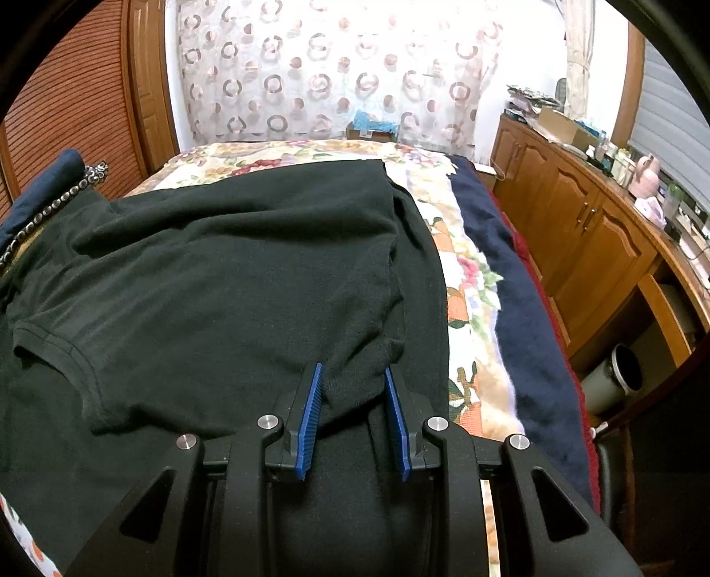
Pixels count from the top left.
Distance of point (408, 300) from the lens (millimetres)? Maybe 183 mm.
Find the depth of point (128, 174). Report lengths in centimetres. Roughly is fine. I'd say 90 cm.
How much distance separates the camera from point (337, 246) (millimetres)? Roughly 209 mm.
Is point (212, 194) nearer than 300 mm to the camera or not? Yes.
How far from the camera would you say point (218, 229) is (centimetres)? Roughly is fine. 21 cm from the camera.
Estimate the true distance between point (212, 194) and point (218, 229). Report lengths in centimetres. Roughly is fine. Roughly 5 cm in a straight line.
